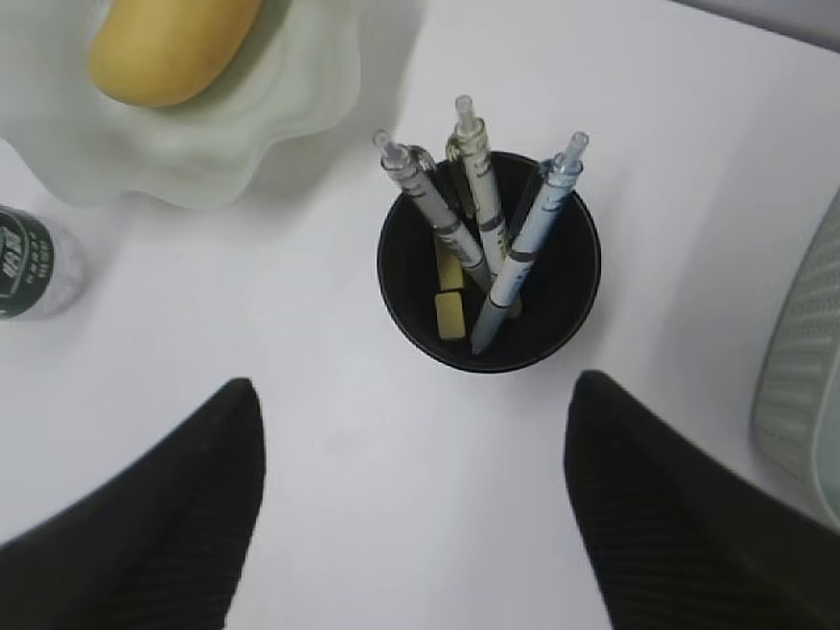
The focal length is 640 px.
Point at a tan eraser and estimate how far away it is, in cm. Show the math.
Location: (448, 302)
Edge pixels: (447, 293), (453, 339)
Apparent size = √((453 − 447)² + (339 − 293)²) = 46 px
True size ≈ 2.2 cm
Depth = focal length × true size ÷ apparent size = 640 × 2.2 ÷ 46 = 30.6 cm
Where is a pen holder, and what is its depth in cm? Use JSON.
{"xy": [561, 285], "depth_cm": 27.9}
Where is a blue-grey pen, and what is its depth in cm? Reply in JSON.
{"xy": [567, 167], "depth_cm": 21.8}
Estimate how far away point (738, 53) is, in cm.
32.8
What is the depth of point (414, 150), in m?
0.220
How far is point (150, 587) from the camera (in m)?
0.074
